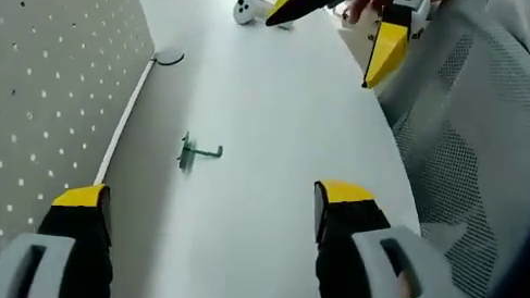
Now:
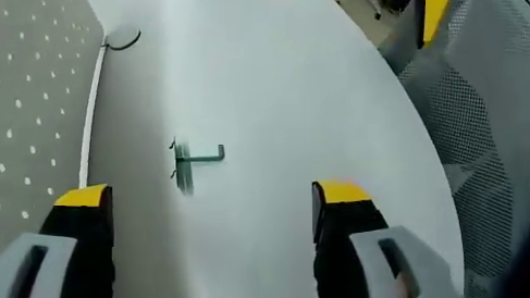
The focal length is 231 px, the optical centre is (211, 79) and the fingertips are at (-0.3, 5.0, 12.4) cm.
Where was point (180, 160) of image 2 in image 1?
[187, 149]
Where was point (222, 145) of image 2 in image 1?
[222, 146]
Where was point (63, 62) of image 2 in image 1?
[108, 60]
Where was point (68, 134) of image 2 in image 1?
[101, 127]
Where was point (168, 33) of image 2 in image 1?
[206, 58]
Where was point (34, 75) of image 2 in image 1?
[80, 66]
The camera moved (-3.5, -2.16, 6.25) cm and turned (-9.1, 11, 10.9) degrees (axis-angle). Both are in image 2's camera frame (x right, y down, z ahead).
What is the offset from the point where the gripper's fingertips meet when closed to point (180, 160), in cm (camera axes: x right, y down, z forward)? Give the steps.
In image 1: (187, 149)
Lens distortion: small
With the camera's turn undone = (187, 149) rotated by (9.1, -11, -10.9) degrees = (153, 120)
Shift in y = 120 − 160 = -40 px
Pixels from centre = 120 − 79 = 41 px
Depth = (focal length × move down − pixels from centre × move ahead) / shift = (231 × (-2.16) − 41 × 6.25) / (-40) = (-498.96 − 256.25) / (-40) = -755.21 / (-40) = 18.9 cm
Right of the camera ≈ -2.6 cm
Down from the camera ≈ 7.0 cm
From the fingertips = (right, down, depth) − fingertips = (-2.6, 7.0, 18.9) − (-0.3, 5.0, 12.4) = (-2.3, 2.0, 6.5) cm
Between the fingers? no
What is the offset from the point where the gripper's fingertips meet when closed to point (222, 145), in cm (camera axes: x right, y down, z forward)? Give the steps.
In image 1: (222, 146)
Lens distortion: small
With the camera's turn undone = (222, 146) rotated by (9.1, -11, -10.9) degrees = (187, 109)
Shift in y = 109 − 145 = -36 px
Pixels from centre = 109 − 79 = 30 px
Depth = (focal length × move down − pixels from centre × move ahead) / shift = (231 × (-2.16) − 30 × 6.25) / (-36) = (-498.96 − 187.5) / (-36) = -686.46 / (-36) = 19.1 cm
Right of the camera ≈ 1.0 cm
Down from the camera ≈ 5.6 cm
From the fingertips = (right, down, depth) − fingertips = (1.0, 5.6, 19.1) − (-0.3, 5.0, 12.4) = (1.3, 0.6, 6.7) cm
Between the fingers? no
